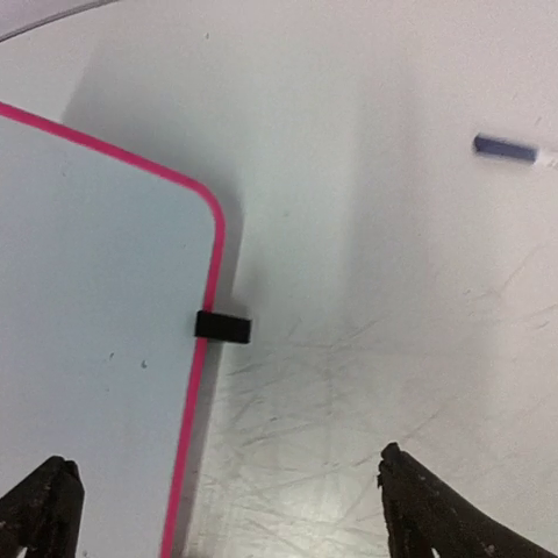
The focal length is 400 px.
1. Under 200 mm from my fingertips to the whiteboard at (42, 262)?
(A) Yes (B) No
(A) Yes
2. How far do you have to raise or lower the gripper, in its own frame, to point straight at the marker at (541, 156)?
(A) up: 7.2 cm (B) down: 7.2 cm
(A) up: 7.2 cm
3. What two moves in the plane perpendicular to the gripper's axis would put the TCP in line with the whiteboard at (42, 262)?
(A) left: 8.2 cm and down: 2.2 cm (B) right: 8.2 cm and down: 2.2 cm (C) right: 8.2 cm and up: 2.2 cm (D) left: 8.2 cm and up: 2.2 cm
(D) left: 8.2 cm and up: 2.2 cm
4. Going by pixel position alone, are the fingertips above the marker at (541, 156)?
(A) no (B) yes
(A) no
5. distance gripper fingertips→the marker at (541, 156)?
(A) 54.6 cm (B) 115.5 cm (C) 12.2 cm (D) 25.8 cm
(D) 25.8 cm
